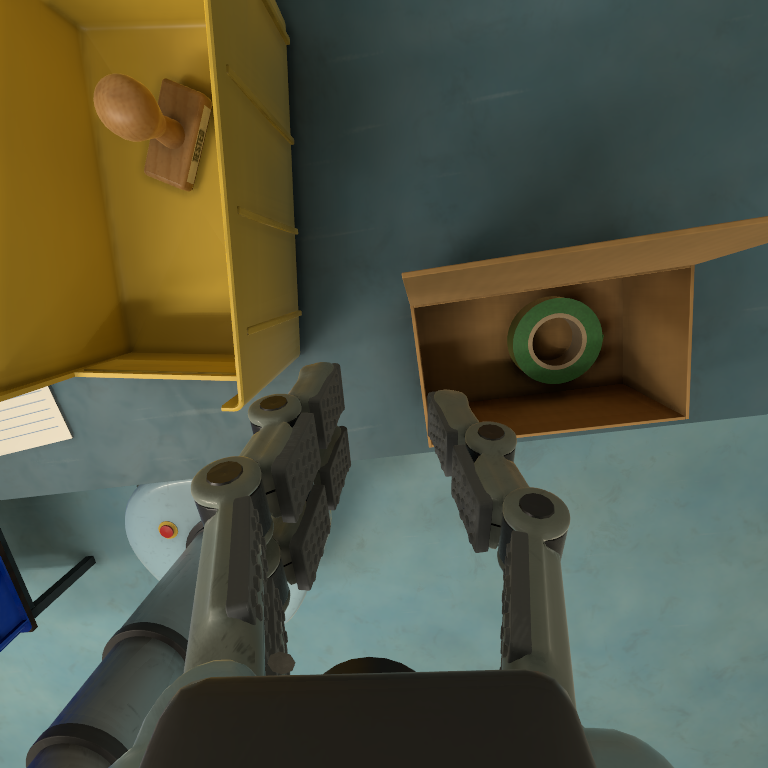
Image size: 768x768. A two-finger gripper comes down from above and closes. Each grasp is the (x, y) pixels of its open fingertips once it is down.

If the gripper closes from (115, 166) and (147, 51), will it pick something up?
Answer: Yes

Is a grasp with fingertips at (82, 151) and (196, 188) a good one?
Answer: No

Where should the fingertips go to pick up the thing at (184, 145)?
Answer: [[88, 96], [205, 141]]

